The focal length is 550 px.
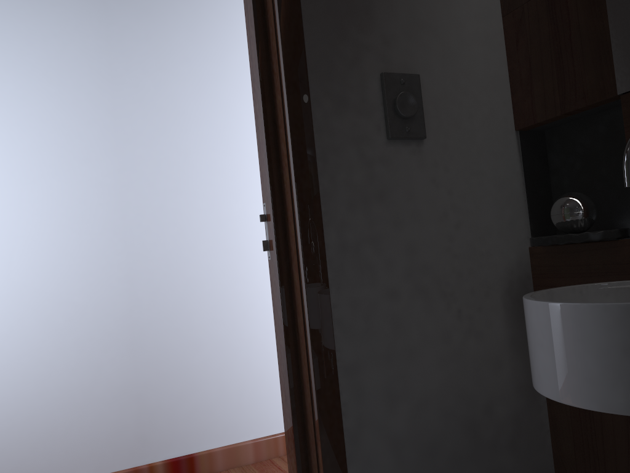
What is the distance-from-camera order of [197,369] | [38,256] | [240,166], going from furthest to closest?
[240,166]
[197,369]
[38,256]

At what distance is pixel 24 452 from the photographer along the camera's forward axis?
2334mm

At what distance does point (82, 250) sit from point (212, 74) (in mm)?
1093

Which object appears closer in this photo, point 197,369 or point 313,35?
point 313,35

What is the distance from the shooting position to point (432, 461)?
4.27 feet

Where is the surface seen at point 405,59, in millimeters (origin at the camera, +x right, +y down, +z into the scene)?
(225, -442, 1364)

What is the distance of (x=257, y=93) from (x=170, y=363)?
5.58 feet

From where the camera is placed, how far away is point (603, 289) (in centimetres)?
115

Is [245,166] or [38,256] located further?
[245,166]

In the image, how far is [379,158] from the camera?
4.30 ft

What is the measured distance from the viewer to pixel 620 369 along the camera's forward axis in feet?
2.66

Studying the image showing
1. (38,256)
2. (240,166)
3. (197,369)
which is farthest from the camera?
(240,166)

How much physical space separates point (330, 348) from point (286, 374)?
0.13 metres

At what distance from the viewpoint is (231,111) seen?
2828 millimetres

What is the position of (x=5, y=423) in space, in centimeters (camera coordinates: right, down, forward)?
(-131, 79, 231)

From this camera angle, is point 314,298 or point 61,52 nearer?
point 314,298

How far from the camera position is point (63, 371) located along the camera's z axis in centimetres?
242

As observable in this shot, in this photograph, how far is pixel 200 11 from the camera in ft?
9.19

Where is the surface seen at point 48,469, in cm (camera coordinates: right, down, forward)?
(-116, 101, 236)

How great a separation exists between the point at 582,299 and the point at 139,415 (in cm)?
207

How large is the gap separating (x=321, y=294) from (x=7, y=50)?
6.79 ft

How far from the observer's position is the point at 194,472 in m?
2.59

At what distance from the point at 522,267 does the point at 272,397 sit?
171 centimetres
